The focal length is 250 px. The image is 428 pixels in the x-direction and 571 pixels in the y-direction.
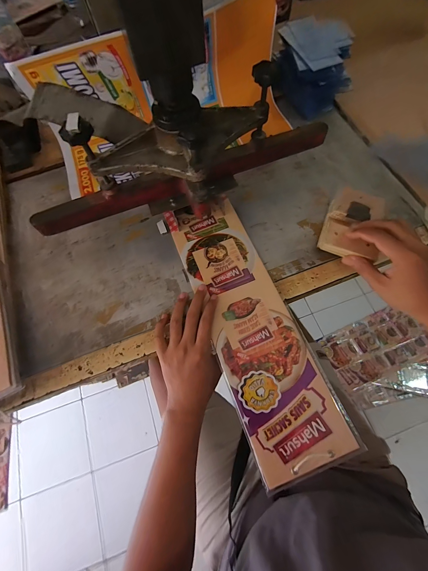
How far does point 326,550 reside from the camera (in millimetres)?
262

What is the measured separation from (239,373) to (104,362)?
20.3cm

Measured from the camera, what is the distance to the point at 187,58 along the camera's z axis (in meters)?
0.25

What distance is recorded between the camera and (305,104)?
52.6cm

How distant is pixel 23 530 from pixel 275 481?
1399 mm

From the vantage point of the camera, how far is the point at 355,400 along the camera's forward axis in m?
1.16

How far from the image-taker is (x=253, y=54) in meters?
0.51

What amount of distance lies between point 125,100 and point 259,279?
465mm

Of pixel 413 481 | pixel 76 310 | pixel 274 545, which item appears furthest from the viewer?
pixel 413 481

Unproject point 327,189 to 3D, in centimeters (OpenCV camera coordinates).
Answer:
(21.2, -18.0, 46.7)

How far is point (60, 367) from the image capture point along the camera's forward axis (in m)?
0.37

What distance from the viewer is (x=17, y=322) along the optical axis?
39.3cm

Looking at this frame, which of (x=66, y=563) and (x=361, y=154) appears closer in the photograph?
(x=361, y=154)

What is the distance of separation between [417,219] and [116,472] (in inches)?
56.24

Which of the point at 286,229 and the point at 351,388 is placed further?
the point at 351,388

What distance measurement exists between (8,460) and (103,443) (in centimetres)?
43.9

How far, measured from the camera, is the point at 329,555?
10.06 inches

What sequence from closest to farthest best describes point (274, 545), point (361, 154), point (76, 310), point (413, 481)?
point (274, 545)
point (76, 310)
point (361, 154)
point (413, 481)

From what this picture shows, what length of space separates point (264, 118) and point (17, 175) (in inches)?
20.16

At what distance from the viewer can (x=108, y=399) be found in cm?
119.4

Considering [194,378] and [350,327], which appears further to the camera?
[350,327]

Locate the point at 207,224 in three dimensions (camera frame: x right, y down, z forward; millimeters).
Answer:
(-11, -111, 451)

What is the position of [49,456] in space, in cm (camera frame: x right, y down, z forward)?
(-76.1, 79.2, 115.0)
